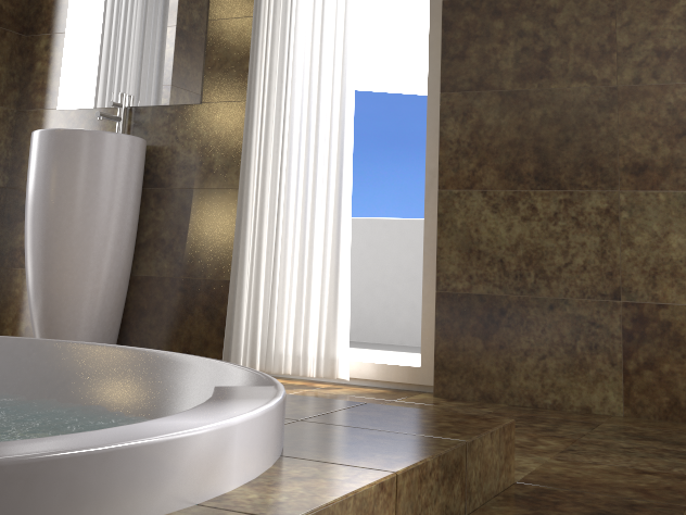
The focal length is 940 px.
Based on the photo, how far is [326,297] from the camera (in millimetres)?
3563

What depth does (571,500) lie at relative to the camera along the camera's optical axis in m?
1.93

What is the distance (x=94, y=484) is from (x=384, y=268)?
5250mm

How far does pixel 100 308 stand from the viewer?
12.2 ft

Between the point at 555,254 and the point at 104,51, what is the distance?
217 cm

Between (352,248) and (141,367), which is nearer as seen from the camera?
(141,367)

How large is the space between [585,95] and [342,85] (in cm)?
91

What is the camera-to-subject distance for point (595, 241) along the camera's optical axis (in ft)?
10.4

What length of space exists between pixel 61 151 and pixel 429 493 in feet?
8.13

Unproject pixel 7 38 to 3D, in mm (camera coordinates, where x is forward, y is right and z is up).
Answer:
(4197, -1548, 992)

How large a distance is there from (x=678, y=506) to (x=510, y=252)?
4.81 feet

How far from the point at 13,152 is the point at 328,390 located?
193cm

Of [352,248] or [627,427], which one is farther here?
[352,248]

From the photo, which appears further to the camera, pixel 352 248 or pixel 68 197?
pixel 352 248

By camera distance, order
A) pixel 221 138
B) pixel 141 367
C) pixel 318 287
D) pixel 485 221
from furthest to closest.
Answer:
1. pixel 221 138
2. pixel 318 287
3. pixel 485 221
4. pixel 141 367

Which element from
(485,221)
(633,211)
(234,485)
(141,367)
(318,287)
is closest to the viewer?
(234,485)

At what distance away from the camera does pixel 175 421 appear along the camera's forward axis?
4.19ft

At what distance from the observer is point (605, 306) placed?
3170 mm

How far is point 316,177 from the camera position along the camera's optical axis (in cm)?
359

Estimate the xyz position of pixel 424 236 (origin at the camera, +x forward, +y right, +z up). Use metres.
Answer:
(3.55, 0.30, 0.08)

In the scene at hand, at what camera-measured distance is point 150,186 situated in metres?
3.96

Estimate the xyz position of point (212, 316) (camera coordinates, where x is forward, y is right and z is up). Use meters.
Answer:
(3.80, -0.51, -0.22)

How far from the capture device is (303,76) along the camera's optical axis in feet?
11.9
